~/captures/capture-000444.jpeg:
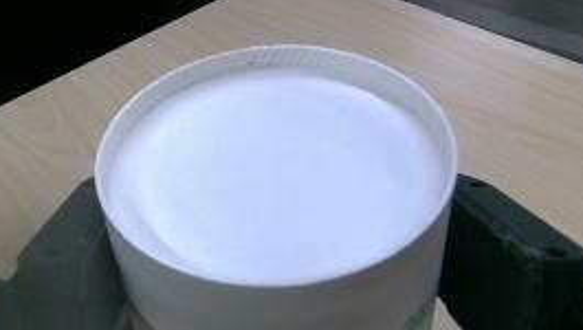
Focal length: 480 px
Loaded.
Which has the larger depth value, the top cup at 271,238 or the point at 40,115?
The point at 40,115.
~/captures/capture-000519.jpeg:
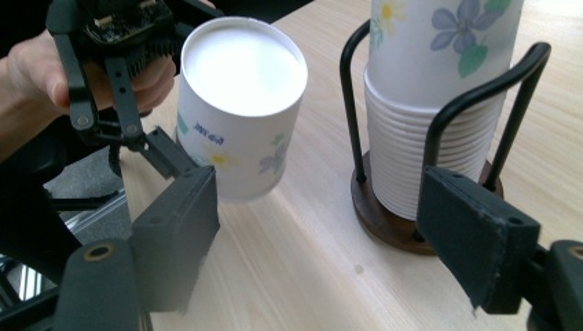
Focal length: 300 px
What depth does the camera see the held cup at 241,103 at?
4.6 inches.
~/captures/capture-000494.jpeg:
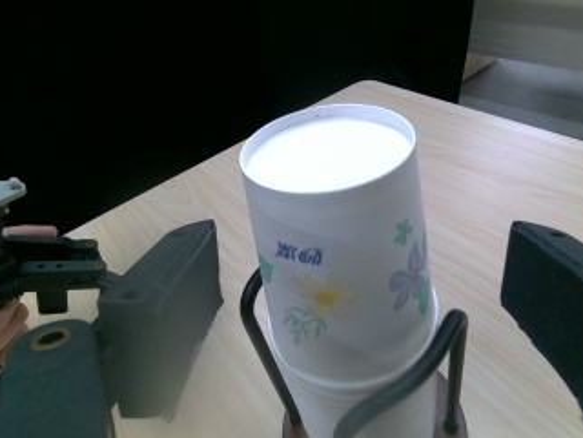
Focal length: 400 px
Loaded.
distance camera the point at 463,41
51.4 inches.
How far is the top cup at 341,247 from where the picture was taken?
4.5 inches.
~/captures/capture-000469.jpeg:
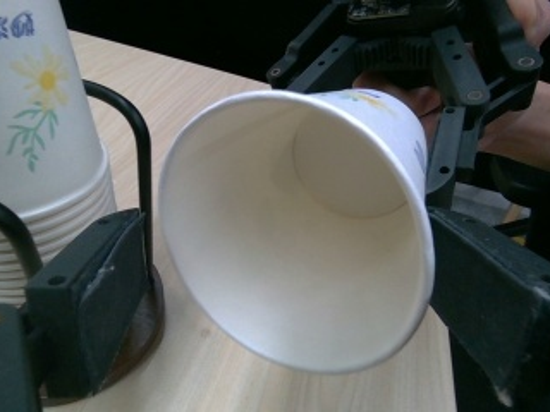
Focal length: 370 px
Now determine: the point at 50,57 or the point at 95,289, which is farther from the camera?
The point at 50,57.
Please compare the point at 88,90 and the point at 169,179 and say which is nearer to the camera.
The point at 169,179.
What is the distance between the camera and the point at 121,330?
3.1 inches.
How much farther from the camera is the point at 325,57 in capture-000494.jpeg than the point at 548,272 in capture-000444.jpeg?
37.2 inches.
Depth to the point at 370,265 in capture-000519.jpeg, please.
8.3 inches.
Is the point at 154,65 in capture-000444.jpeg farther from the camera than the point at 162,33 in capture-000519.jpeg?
Yes.
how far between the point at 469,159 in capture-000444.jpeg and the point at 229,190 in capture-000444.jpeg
11.6 inches.
